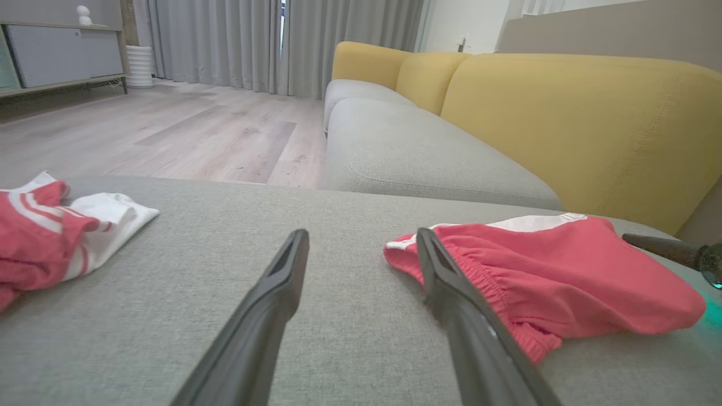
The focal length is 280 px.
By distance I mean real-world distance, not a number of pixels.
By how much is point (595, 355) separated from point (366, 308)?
0.175 meters

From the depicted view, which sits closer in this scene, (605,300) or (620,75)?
(605,300)

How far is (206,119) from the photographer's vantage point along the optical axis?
196.7cm

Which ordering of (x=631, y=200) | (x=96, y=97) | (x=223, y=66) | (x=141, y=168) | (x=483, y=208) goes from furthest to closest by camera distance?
(x=223, y=66), (x=96, y=97), (x=141, y=168), (x=631, y=200), (x=483, y=208)

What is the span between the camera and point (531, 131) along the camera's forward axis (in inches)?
33.52

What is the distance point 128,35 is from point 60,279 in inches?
133.82

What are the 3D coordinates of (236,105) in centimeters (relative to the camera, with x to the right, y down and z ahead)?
(-113.1, -99.7, 246.9)

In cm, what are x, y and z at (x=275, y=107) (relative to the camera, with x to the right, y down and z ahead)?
(-82.9, -104.1, 264.5)

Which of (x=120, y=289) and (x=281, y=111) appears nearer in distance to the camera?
(x=120, y=289)

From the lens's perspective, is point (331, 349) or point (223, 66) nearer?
point (331, 349)

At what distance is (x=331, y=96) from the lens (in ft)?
5.858

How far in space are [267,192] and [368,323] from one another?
0.234m

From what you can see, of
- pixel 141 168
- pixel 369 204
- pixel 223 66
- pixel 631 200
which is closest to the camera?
pixel 369 204

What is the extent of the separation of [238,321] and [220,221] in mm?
239

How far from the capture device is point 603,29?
0.966 meters

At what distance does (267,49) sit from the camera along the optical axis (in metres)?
3.160

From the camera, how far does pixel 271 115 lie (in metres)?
2.366

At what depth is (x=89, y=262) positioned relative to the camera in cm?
19.5

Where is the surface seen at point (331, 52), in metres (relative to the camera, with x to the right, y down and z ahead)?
(-0.350, -1.947, 3.240)

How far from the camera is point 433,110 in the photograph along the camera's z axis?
5.410 feet

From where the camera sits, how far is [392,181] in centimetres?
57.7

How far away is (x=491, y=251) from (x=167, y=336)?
0.782 feet

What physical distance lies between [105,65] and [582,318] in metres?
3.042
